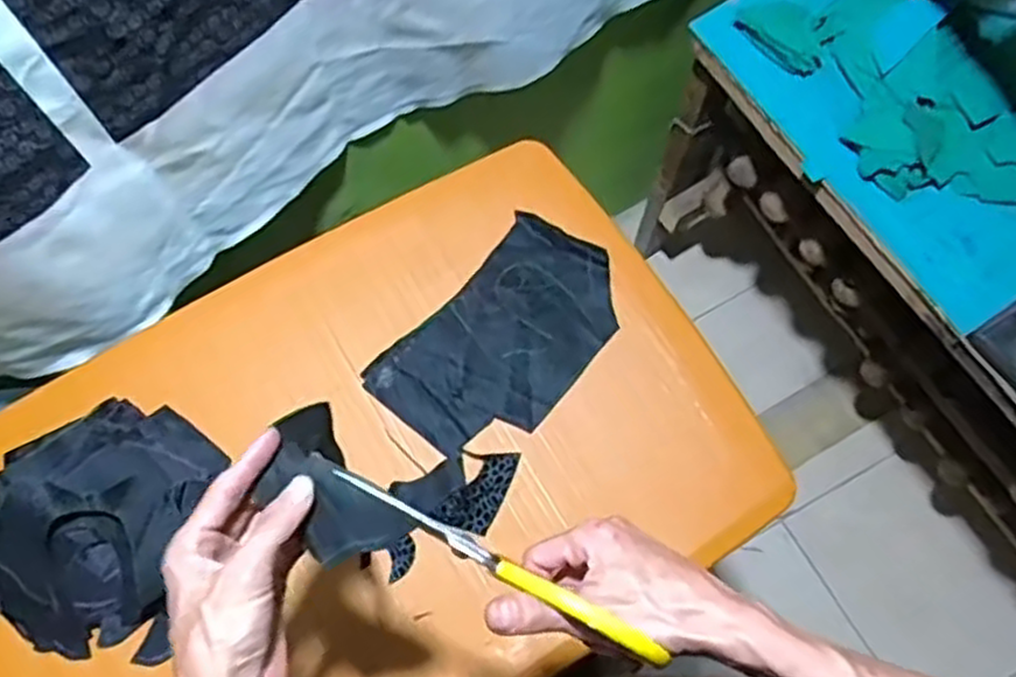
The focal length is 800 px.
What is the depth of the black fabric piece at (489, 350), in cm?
78.4
